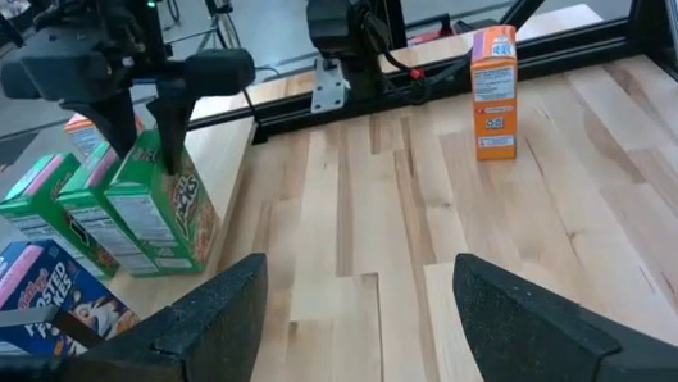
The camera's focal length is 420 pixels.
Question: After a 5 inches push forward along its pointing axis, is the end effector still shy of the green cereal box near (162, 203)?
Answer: yep

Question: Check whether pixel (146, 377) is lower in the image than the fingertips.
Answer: Yep.

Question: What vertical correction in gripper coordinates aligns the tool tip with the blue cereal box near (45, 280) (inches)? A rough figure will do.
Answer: The up/down offset of the blue cereal box near (45, 280) from the tool axis, in the tool frame, is 4 inches down.

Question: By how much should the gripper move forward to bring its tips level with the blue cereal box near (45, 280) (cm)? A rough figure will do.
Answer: About 17 centimetres along the axis.

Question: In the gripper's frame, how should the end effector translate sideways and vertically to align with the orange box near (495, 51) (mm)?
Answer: To line the gripper up with the orange box near (495, 51) in its own frame, it should move 155 millimetres right and 52 millimetres up.

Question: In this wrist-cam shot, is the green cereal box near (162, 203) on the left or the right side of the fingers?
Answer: Hmm, left.

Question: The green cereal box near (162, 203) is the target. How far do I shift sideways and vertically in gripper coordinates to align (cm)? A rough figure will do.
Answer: The gripper should go 15 centimetres left and 7 centimetres down.

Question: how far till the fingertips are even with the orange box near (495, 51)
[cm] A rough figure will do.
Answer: 33 centimetres more.

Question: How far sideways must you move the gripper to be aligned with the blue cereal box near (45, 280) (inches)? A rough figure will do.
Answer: Close to 8 inches left.

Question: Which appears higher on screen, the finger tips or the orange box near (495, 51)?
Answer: The orange box near (495, 51) is higher in the camera image.

